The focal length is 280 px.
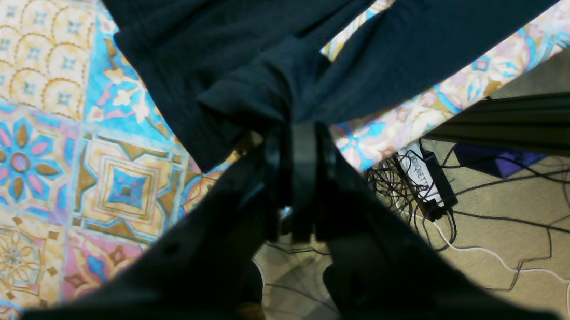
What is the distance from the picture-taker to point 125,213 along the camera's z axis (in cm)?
24.7

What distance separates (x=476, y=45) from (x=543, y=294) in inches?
51.87

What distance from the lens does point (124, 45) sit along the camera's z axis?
0.227m

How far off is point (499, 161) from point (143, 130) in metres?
0.488

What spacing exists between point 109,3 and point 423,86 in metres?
0.256

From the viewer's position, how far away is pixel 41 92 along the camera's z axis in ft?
0.773

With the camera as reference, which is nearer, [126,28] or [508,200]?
[126,28]

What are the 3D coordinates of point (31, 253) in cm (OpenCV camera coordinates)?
(-22.1, 8.3, 25.4)

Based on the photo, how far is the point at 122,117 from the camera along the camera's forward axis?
0.237 m

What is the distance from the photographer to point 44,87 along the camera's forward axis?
0.235 metres

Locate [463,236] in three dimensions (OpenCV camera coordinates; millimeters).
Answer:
(658, 283, 1004)

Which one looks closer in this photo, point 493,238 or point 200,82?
point 200,82

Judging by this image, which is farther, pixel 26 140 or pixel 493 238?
pixel 493 238

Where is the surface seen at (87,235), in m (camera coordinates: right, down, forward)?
(-0.170, 0.065, 0.251)

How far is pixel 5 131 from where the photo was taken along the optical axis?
0.241 metres

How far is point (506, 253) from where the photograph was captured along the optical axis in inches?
39.72

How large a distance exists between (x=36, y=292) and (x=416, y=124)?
0.364m

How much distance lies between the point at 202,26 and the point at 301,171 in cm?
18.6

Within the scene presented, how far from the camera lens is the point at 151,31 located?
8.86 inches

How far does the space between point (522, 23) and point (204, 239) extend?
0.963 feet

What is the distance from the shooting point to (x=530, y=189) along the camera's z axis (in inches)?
38.23
